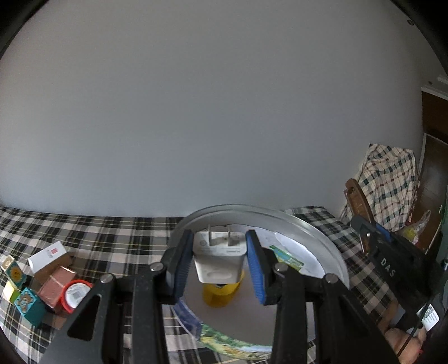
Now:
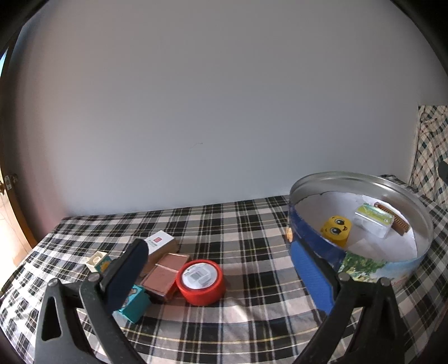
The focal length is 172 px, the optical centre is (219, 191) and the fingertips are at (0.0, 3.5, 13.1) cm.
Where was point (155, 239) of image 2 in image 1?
[52, 250]
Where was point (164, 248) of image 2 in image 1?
[58, 260]
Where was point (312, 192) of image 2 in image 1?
[214, 223]
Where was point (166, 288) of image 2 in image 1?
[54, 301]
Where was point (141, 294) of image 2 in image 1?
[37, 303]
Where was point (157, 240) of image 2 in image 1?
[53, 252]
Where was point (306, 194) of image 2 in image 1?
[207, 224]
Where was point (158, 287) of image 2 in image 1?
[49, 298]
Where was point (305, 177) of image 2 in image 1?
[208, 207]
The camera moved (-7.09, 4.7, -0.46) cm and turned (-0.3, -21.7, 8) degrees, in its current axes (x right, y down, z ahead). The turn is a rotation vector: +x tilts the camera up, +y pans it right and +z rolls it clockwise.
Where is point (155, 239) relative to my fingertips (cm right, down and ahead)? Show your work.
In image 1: (52, 250)
Lens distortion: too large to triangulate
Depth by eye ≈ 24.8 cm
Right of the camera ≈ -9.9 cm
Down from the camera ≈ 7.5 cm
From the fingertips = (right, down, depth) - fingertips = (-9.9, 7.5, 24.8) - (0.0, 3.5, 13.1) = (-9.9, 4.0, 11.7) cm
Would the fingertips close on that exact spot? no
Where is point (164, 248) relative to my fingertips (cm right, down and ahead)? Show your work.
In image 1: (58, 260)
Lens distortion: too large to triangulate
Depth by eye ≈ 23.3 cm
Right of the camera ≈ -8.0 cm
Down from the camera ≈ 8.4 cm
From the fingertips = (right, down, depth) - fingertips = (-8.0, 8.4, 23.3) - (0.0, 3.5, 13.1) = (-8.0, 4.9, 10.2) cm
Would the fingertips close on that exact spot? no
